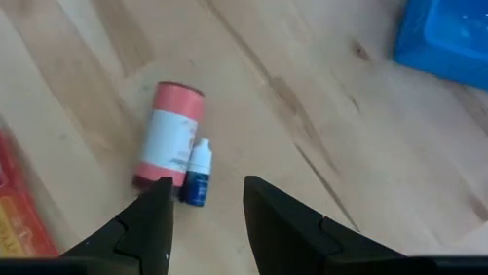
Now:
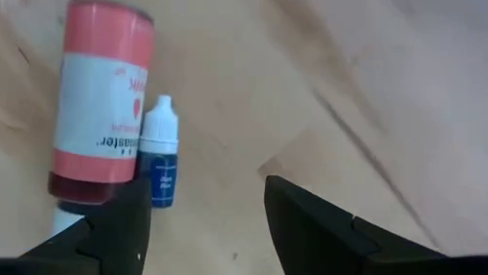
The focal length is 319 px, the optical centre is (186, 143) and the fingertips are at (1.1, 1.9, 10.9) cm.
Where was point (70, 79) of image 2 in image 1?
[157, 123]
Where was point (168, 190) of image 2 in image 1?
[202, 196]
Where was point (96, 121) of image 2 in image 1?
[169, 148]
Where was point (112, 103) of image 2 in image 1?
[178, 139]
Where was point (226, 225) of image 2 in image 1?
[236, 226]
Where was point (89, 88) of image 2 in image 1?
[167, 129]
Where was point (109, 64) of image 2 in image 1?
[179, 118]
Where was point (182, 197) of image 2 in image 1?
[210, 202]
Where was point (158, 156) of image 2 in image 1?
[198, 174]
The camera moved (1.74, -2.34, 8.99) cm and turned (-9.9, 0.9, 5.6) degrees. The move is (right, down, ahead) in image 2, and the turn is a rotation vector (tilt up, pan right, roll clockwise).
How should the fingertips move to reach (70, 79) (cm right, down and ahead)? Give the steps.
Same point in image 1: (157, 123)
Lens distortion: small
With the camera's turn undone = (157, 123) rotated by (9.9, -0.9, -5.6) degrees = (147, 70)
Shift in x = 147 - 70 = 77 px
Pixels from centre = 147 - 186 = -39 px
Depth = (focal length · move right - pixels from centre · move ahead) / shift = (319 · 1.74 - (-39) · 8.99) / 77 = (555.06 - (-350.61)) / 77 = 905.67 / 77 = 11.8 cm
Right of the camera = (x - centre x) · depth / focal length = (70 - 186) · 11.8 / 319 = -4.3 cm
Down from the camera = (y - centre y) · depth / focal length = (79 - 143) · 11.8 / 319 = -2.4 cm
Offset = (right, down, depth) - fingertips = (-4.3, -2.4, 11.8) - (1.1, 1.9, 10.9) = (-5.4, -4.3, 0.9) cm
Would the fingertips close on that exact spot? no
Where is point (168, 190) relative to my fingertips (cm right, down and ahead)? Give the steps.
Same point in image 1: (202, 196)
Lens distortion: small
With the camera's turn undone = (202, 196) rotated by (9.9, -0.9, -5.6) degrees = (199, 139)
Shift in y = 139 - 190 = -51 px
Pixels from centre = 139 - 143 = -4 px
Depth = (focal length · move down - pixels from centre · move ahead) / shift = (319 · (-2.34) - (-4) · 8.99) / (-51) = (-746.46 - (-35.96)) / (-51) = -710.5 / (-51) = 13.9 cm
Right of the camera = (x - centre x) · depth / focal length = (168 - 186) · 13.9 / 319 = -0.8 cm
Down from the camera = (y - centre y) · depth / focal length = (190 - 143) · 13.9 / 319 = 2.0 cm
Offset = (right, down, depth) - fingertips = (-0.8, 2.0, 13.9) - (1.1, 1.9, 10.9) = (-1.9, 0.1, 3.0) cm
Would the fingertips close on that exact spot? no
